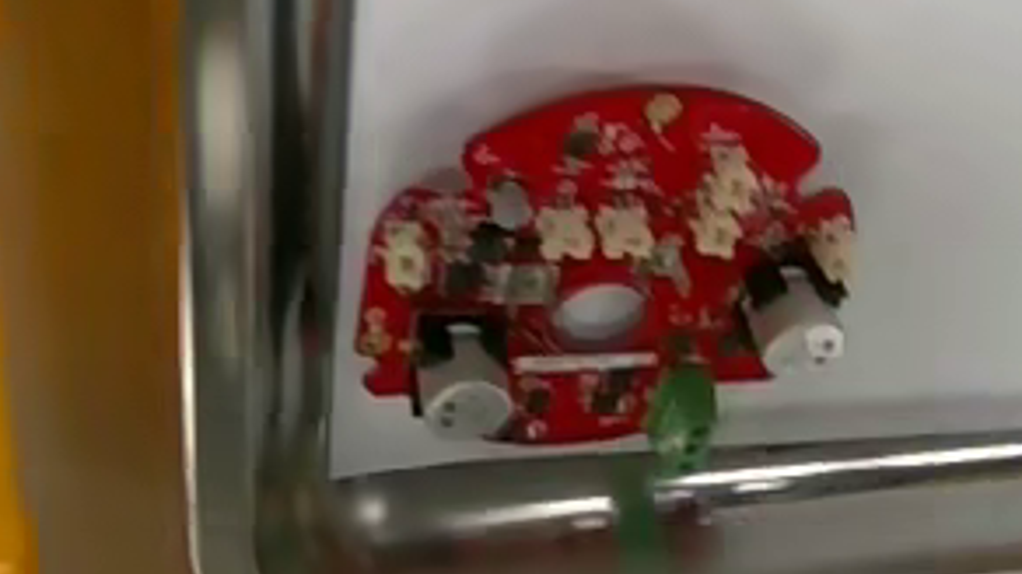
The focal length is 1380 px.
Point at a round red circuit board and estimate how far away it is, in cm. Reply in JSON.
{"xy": [558, 267], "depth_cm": 24.7}
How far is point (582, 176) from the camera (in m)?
0.235
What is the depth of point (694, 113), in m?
0.233
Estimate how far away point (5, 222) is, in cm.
23.3
